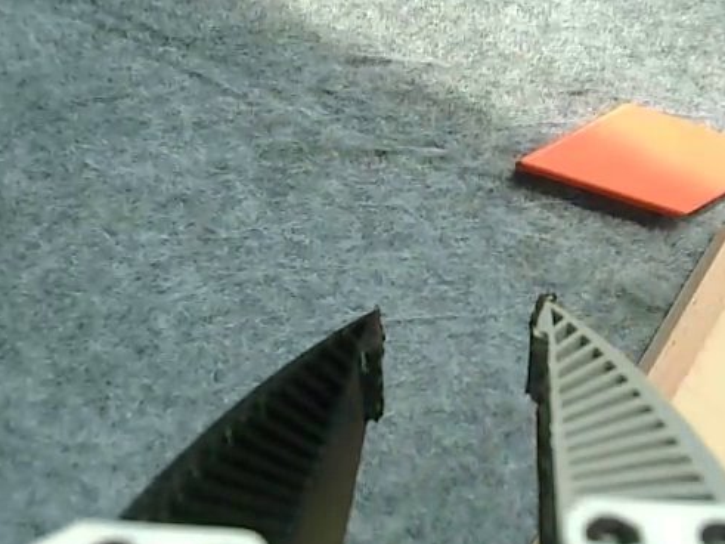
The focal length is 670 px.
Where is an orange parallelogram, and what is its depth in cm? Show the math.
Location: (648, 157)
Opposite edges: (636, 205), (665, 114)
Span in pixels = √((665 − 636)² + (205 − 114)²) = 96 px
Real span ≈ 2.6 cm
Depth = focal length × real span / span in pixels = 670 × 2.6 / 96 = 18.1 cm
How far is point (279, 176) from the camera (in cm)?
18.3
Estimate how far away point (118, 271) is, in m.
0.18
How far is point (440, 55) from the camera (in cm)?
18.8
